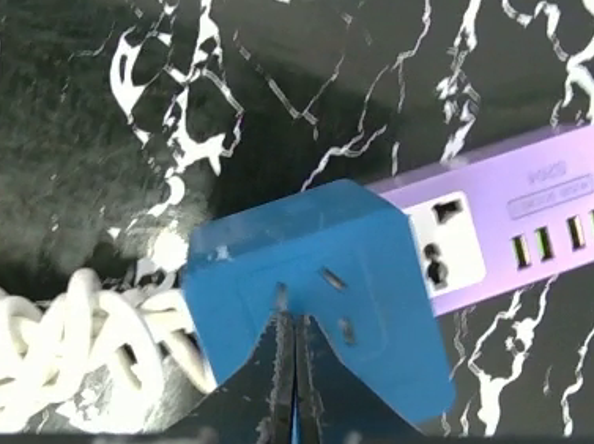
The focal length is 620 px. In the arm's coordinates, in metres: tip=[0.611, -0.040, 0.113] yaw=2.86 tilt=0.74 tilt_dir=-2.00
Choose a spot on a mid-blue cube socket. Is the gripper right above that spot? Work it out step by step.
Mid-blue cube socket: pixel (334, 243)
Where the gripper would land: (293, 326)
Offset right in the picture ≈ 0.011 m
Offset up in the picture ≈ 0.019 m
Picture right, in the arm's axes = (cos(yaw), sin(yaw)) = (cos(2.86), sin(2.86)) = (-0.961, 0.278)
Picture up, in the arm's axes = (-sin(yaw), cos(yaw)) = (-0.278, -0.961)
Move = offset right * picture right + offset up * picture up = 0.011 * (-0.961, 0.278) + 0.019 * (-0.278, -0.961) = (-0.016, -0.015) m
Target = tip + move = (0.611, -0.040) + (-0.016, -0.015) = (0.595, -0.055) m
Distance to move = sqrt((-0.016)^2 + (-0.015)^2) = 0.022 m
Lined up (within 0.02 m)? 0.022 >= 0.02, so no
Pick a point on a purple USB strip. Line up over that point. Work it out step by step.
Purple USB strip: pixel (534, 207)
Where the gripper would land: (293, 326)
Offset right in the picture ≈ 0.095 m
Offset up in the picture ≈ 0.022 m
Picture right, in the arm's axes = (cos(yaw), sin(yaw)) = (cos(2.86), sin(2.86)) = (-0.961, 0.278)
Picture up, in the arm's axes = (-sin(yaw), cos(yaw)) = (-0.278, -0.961)
Move = offset right * picture right + offset up * picture up = 0.095 * (-0.961, 0.278) + 0.022 * (-0.278, -0.961) = (-0.097, 0.005) m
Target = tip + move = (0.611, -0.040) + (-0.097, 0.005) = (0.514, -0.035) m
Distance to move = sqrt((-0.097)^2 + 0.005^2) = 0.097 m
Lined up before the move (within 0.02 m)? 0.097 >= 0.02, so no
